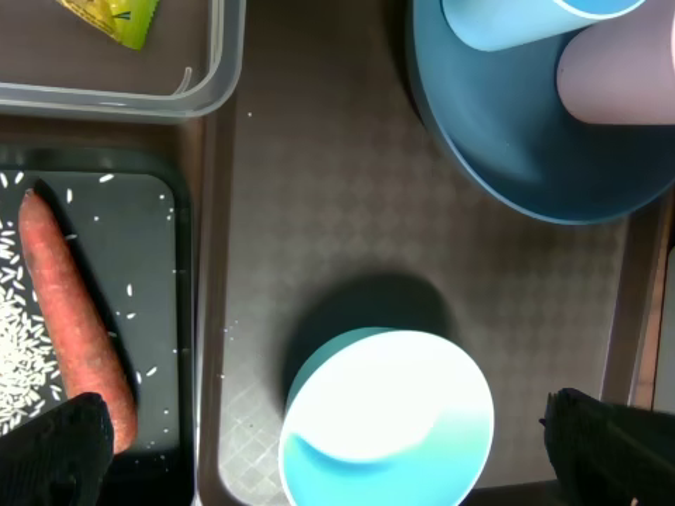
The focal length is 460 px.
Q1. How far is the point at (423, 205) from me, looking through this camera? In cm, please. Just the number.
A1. 27.5

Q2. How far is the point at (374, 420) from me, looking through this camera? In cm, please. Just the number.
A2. 28.4

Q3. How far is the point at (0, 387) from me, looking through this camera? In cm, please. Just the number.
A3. 22.3

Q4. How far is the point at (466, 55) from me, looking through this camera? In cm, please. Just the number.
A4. 26.7

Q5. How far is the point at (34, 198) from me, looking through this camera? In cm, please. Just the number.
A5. 21.1

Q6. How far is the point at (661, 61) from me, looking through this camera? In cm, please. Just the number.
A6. 20.9

